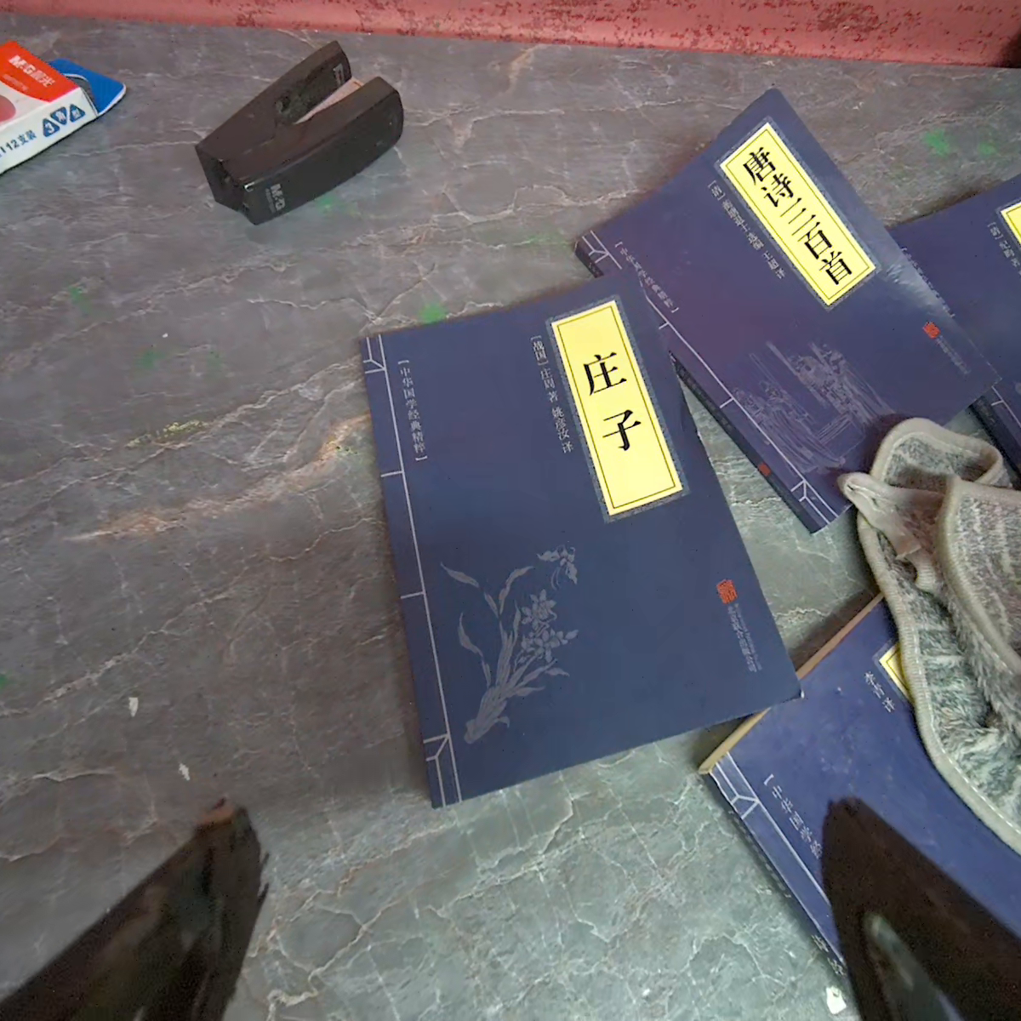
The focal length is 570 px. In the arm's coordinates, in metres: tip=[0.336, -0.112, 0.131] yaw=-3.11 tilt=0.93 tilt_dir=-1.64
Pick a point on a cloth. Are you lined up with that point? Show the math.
Cloth: at (1010, 576)
Spot straight below the gripper: (493, 816)
Offset right in the picture ≈ 0.212 m
Offset up in the picture ≈ 0.085 m
Picture right, in the arm's axes = (cos(yaw), sin(yaw)) = (cos(-3.11), sin(-3.11)) = (-1.000, -0.032)
Picture up, in the arm's axes = (-sin(yaw), cos(yaw)) = (0.032, -1.000)
Move = offset right × picture right + offset up × picture up = 0.212 × (-1.000, -0.032) + 0.085 × (0.032, -1.000) = (-0.209, -0.092) m
Target = tip + move = (0.336, -0.112) + (-0.209, -0.092) = (0.127, -0.204) m
Length of the move = √((-0.209)² + (-0.092)²) = 0.228 m
Lined up (within 0.02 m)? 0.228 ≥ 0.02, so no
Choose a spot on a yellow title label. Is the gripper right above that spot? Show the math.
Yellow title label: at (761, 168)
Spot straight below the gripper: (493, 816)
Offset right in the picture ≈ 0.128 m
Offset up in the picture ≈ 0.289 m
Picture right, in the arm's axes = (cos(yaw), sin(yaw)) = (cos(-3.11), sin(-3.11)) = (-1.000, -0.032)
Picture up, in the arm's axes = (-sin(yaw), cos(yaw)) = (0.032, -1.000)
Move = offset right × picture right + offset up × picture up = 0.128 × (-1.000, -0.032) + 0.289 × (0.032, -1.000) = (-0.119, -0.293) m
Target = tip + move = (0.336, -0.112) + (-0.119, -0.293) = (0.217, -0.405) m
Length of the move = √((-0.119)² + (-0.293)²) = 0.316 m
Lined up (within 0.02 m)? 0.316 ≥ 0.02, so no
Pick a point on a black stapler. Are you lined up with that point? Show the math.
Black stapler: at (318, 125)
Spot straight below the gripper: (493, 816)
Offset right in the picture ≈ -0.100 m
Offset up in the picture ≈ 0.287 m
Picture right, in the arm's axes = (cos(yaw), sin(yaw)) = (cos(-3.11), sin(-3.11)) = (-1.000, -0.032)
Picture up, in the arm's axes = (-sin(yaw), cos(yaw)) = (0.032, -1.000)
Move = offset right × picture right + offset up × picture up = -0.100 × (-1.000, -0.032) + 0.287 × (0.032, -1.000) = (0.109, -0.284) m
Target = tip + move = (0.336, -0.112) + (0.109, -0.284) = (0.445, -0.396) m
Length of the move = √(0.109² + (-0.284)²) = 0.304 m
Lined up (within 0.02 m)? 0.304 ≥ 0.02, so no
